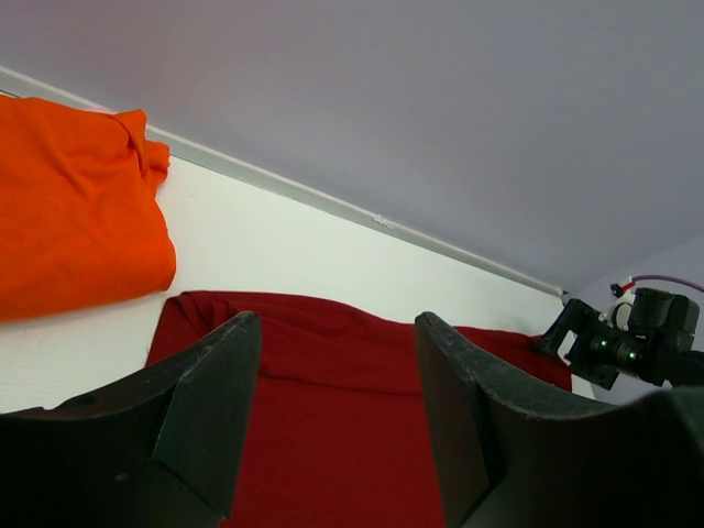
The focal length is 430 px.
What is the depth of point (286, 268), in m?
0.533
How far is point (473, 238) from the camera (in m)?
0.786
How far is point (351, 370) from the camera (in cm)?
50.3
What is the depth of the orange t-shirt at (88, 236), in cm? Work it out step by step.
Actual size ≈ 16.9 cm
Edge pixels: (88, 112), (88, 306)
Apparent size = 306 - 112 = 194 px
Distance from the camera = focal length * actual size / apparent size = 430 * 16.9 / 194 = 37.5 cm
